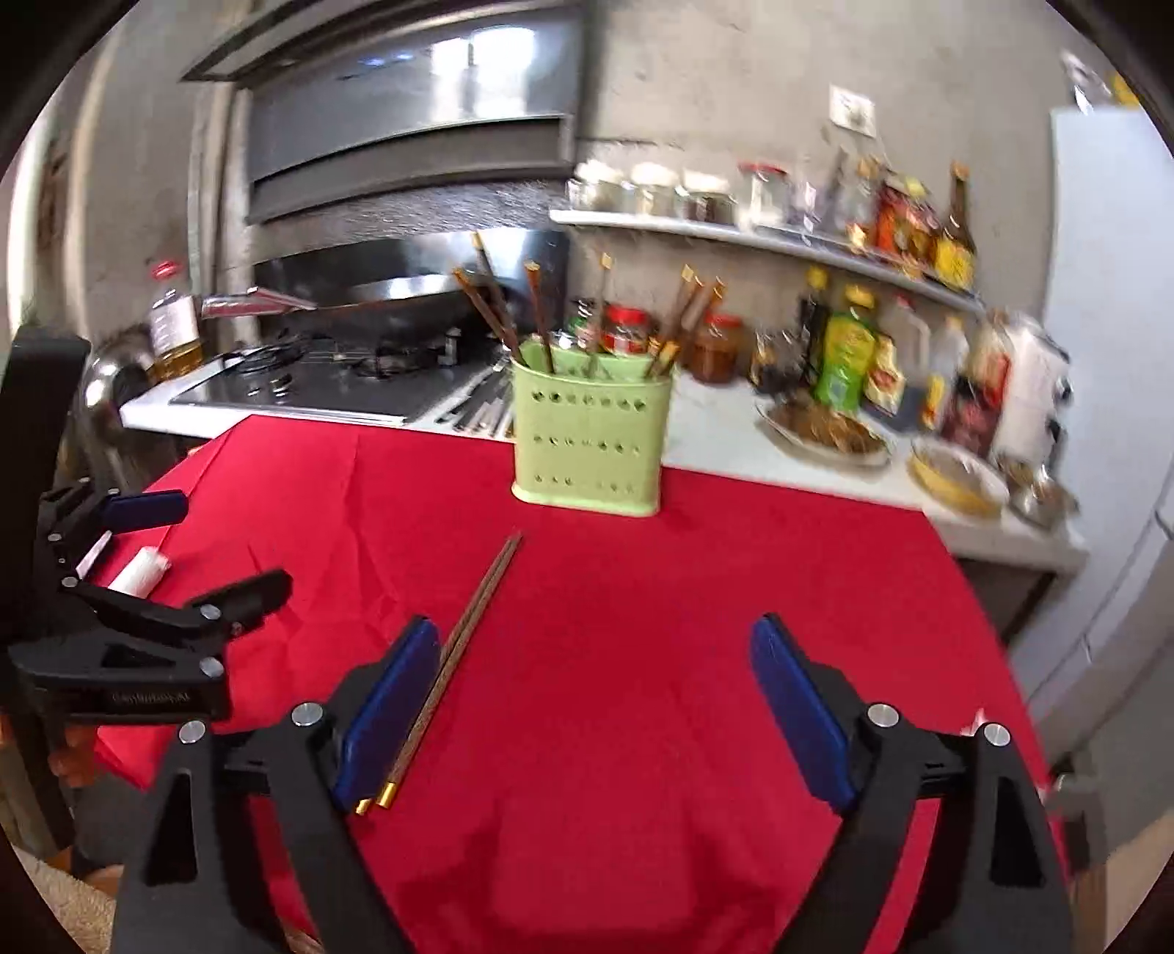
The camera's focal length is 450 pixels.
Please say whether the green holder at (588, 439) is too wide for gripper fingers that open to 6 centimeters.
yep
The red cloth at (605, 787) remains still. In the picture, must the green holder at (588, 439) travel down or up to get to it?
down
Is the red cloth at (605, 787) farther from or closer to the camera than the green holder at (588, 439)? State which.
closer
